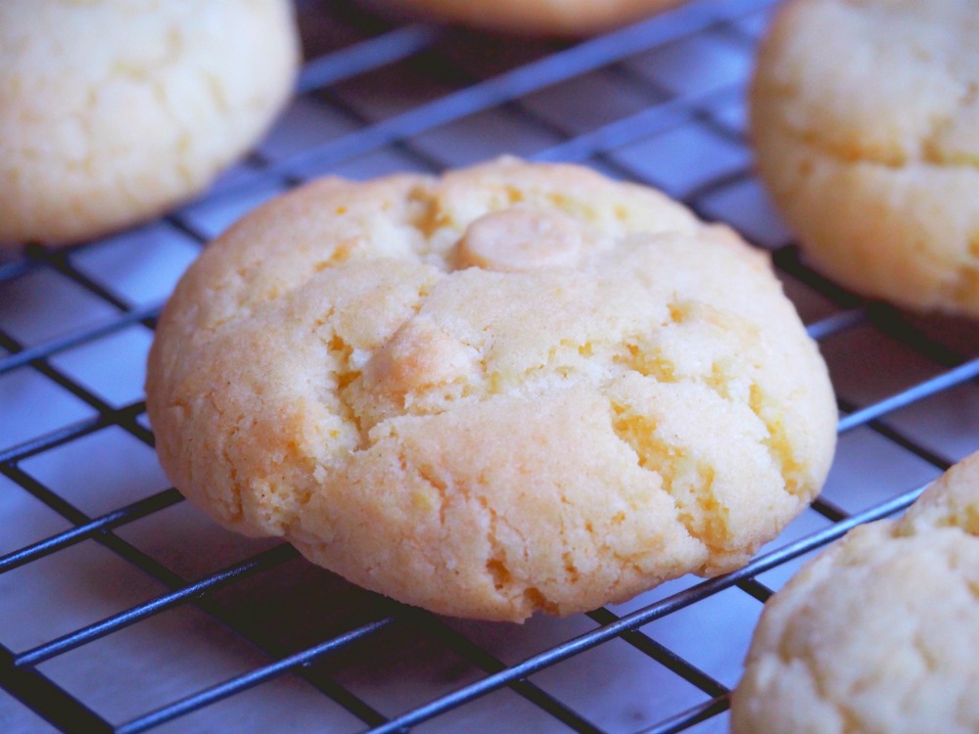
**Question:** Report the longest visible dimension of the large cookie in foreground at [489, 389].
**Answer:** about 6.9 cm

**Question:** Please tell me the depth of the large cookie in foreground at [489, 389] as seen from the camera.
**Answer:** about 19.0 cm

